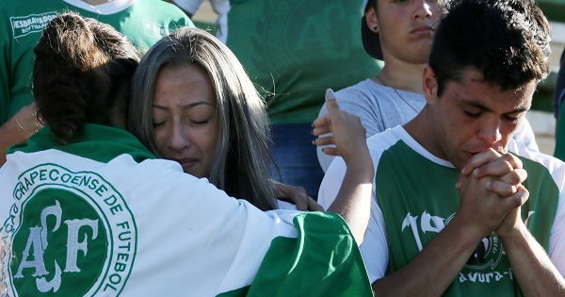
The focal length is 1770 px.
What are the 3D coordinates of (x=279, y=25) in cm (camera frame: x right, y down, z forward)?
(-1, -54, 776)

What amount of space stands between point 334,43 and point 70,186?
10.8 ft

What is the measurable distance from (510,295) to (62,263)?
1.38 metres

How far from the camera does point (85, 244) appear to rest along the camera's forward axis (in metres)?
4.50

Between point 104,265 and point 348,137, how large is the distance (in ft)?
3.38

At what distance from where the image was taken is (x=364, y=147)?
17.0ft

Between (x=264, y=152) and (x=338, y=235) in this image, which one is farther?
(x=264, y=152)

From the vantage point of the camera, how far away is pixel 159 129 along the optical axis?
5265 mm

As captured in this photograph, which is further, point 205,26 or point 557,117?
point 205,26

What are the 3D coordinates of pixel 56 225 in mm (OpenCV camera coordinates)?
(-579, 198, 4547)

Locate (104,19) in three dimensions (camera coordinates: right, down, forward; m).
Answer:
(-0.65, -0.47, 6.44)

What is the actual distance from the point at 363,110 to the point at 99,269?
102 inches

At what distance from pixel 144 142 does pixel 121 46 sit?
29cm

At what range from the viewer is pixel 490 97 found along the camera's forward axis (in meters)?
5.33

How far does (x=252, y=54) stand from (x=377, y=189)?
2.63m

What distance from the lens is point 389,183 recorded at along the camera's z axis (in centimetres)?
526

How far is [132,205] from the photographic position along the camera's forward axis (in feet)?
14.8

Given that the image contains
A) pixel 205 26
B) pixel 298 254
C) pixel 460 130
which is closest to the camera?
pixel 298 254

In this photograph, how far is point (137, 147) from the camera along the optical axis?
476 centimetres

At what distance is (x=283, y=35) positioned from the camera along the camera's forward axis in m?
7.74

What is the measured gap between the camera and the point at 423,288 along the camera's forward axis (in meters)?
4.91

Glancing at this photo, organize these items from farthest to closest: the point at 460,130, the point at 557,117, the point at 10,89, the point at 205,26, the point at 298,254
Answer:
the point at 205,26 → the point at 557,117 → the point at 10,89 → the point at 460,130 → the point at 298,254

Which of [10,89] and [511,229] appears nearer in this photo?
[511,229]
